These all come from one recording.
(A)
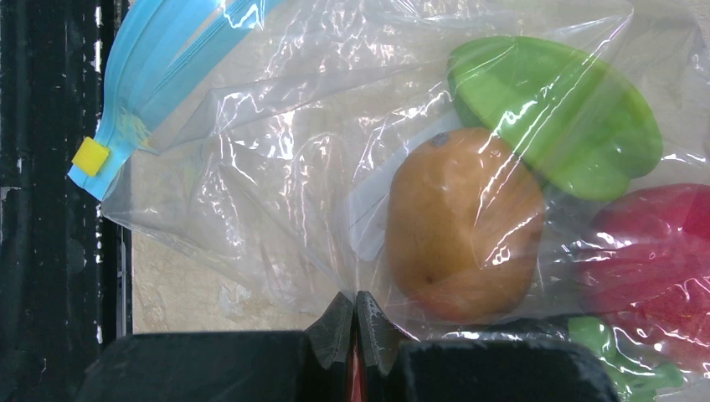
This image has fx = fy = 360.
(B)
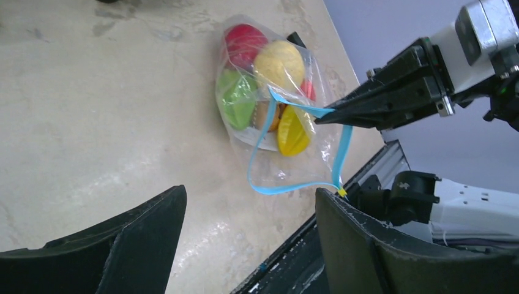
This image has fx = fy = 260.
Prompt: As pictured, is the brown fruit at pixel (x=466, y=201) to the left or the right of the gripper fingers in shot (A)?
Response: right

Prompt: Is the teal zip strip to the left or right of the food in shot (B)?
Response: right

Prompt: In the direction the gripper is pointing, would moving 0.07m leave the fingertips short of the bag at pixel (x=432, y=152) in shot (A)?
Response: no

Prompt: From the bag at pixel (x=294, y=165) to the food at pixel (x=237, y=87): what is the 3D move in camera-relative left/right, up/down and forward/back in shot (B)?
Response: left 0.091m, up 0.111m, back 0.127m

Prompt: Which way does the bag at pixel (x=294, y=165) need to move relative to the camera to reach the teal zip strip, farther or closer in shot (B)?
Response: closer

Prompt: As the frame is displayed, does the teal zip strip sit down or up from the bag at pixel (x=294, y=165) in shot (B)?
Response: up

